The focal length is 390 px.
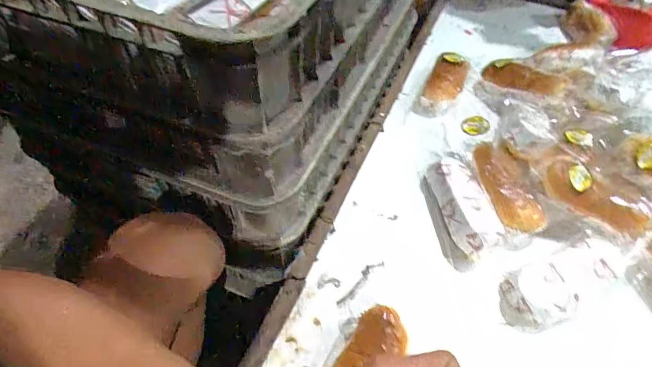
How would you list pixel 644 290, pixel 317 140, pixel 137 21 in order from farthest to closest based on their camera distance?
pixel 644 290 → pixel 317 140 → pixel 137 21

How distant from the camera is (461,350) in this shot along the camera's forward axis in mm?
436

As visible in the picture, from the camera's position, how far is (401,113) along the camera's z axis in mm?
639

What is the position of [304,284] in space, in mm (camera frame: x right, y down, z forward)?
(-26, 120, 462)

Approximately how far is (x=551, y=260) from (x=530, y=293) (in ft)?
0.167

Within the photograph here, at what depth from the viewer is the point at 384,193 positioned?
54.8cm

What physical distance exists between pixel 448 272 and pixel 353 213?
14.4cm

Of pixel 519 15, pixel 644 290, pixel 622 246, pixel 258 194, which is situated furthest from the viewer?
pixel 519 15

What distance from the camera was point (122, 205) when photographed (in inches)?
19.17

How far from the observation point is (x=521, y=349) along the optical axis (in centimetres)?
43.8

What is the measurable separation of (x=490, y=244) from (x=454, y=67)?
0.341 meters

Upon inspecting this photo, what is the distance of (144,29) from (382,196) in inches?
14.80

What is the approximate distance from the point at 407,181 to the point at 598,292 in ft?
0.856

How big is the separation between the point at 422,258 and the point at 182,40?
37.7 cm

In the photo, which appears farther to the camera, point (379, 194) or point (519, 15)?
point (519, 15)

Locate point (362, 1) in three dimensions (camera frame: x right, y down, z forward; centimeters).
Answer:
(3.6, -18.1, 38.7)

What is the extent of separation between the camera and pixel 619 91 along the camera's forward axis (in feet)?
1.968

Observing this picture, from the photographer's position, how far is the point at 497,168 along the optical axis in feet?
1.779

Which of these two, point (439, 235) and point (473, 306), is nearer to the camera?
point (473, 306)

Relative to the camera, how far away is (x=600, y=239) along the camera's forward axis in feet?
1.560

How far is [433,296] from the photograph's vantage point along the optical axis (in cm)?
46.1

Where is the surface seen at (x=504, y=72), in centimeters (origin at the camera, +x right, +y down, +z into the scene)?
(30.6, -19.1, 66.5)

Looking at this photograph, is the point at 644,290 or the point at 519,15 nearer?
the point at 644,290
